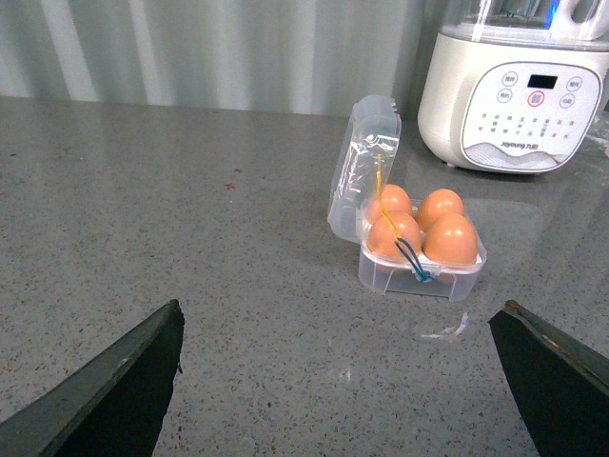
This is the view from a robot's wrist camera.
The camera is 208 millimeters above the countertop.
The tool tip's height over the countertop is 136 millimeters.
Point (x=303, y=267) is 0 millimeters above the countertop.
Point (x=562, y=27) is 189 millimeters above the countertop.
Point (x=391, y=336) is 0 millimeters above the countertop.
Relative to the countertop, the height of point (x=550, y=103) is 111 millimeters.
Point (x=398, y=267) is 30 millimeters above the countertop.
